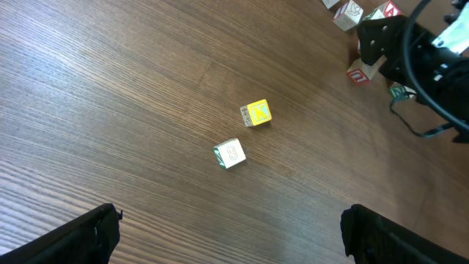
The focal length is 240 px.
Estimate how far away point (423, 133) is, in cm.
45.6
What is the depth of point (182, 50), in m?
0.324
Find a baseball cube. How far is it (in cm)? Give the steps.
Location: (230, 155)
Edges: (217, 158), (242, 148)
Span in the image = √((242 - 217)² + (158 - 148)²) = 27 px
True span ≈ 3.4 cm
Distance = focal length × true span / span in the image = 240 × 3.4 / 27 = 30.2 cm
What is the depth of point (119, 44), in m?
0.300
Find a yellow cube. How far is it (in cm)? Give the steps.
Location: (256, 114)
Edges: (252, 103), (259, 123)
Span in the image = √((259 - 252)² + (123 - 103)²) = 21 px
True span ≈ 2.9 cm
Distance = focal length × true span / span in the image = 240 × 2.9 / 21 = 33.1 cm
